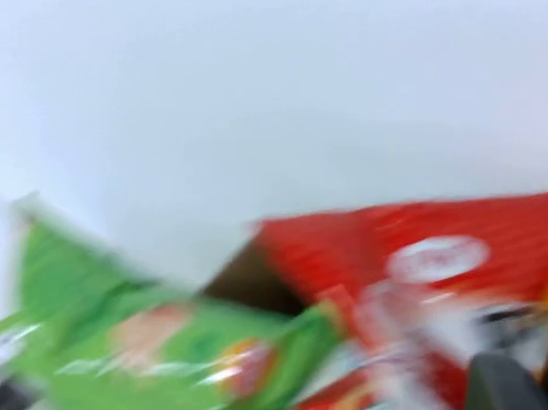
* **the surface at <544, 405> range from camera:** 98 mm
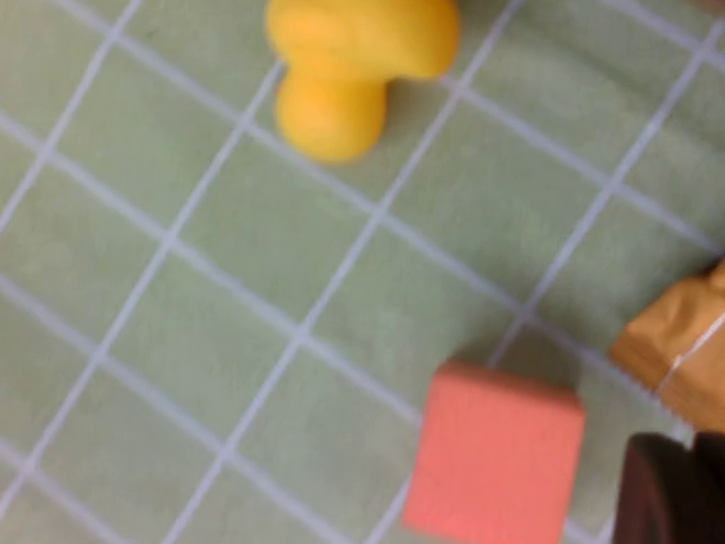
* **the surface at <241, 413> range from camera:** 234 mm
